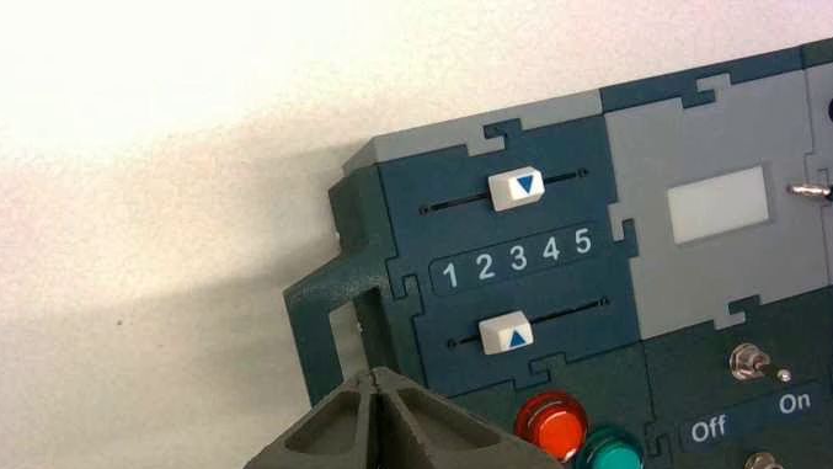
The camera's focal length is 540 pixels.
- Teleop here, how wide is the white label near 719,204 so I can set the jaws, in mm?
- Roughly 26 mm.
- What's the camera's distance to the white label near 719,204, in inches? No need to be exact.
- The camera is 9 in from the white label near 719,204.
